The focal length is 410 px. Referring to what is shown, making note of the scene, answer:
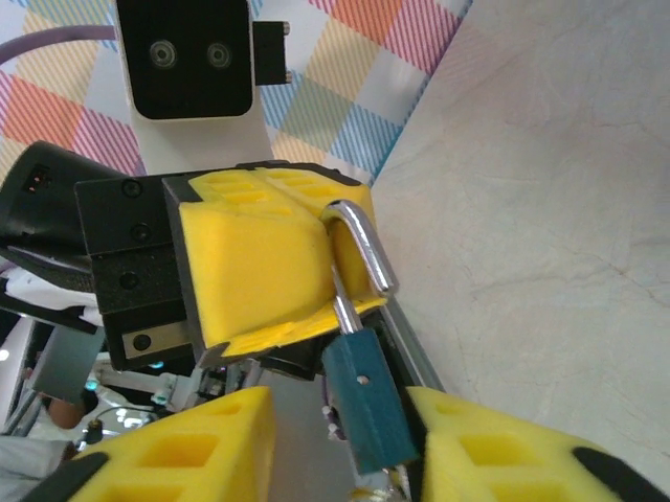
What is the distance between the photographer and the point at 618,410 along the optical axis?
215mm

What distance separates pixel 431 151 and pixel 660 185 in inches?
11.45

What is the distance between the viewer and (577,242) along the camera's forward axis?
0.896 feet

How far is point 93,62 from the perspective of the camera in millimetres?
554

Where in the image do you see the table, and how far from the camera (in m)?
(544, 188), 0.316 m

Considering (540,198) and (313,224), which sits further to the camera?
(540,198)

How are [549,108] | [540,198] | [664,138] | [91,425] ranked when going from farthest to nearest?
[91,425]
[549,108]
[540,198]
[664,138]

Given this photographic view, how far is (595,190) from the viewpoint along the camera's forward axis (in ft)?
0.900

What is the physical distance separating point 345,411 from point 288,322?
0.075 feet

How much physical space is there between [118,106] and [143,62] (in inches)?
21.09

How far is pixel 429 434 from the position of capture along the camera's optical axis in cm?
6.8

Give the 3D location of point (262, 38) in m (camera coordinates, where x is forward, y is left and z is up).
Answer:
(0.151, 0.025, 0.079)

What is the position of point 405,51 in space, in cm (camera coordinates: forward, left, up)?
(61.3, -11.3, 30.1)

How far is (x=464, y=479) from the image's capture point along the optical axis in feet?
0.184

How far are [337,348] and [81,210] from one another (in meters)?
0.099

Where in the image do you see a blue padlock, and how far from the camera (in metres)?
(366,403), 0.072 metres

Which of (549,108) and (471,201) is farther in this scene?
(471,201)

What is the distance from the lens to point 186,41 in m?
0.133

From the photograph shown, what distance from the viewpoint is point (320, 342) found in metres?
0.387
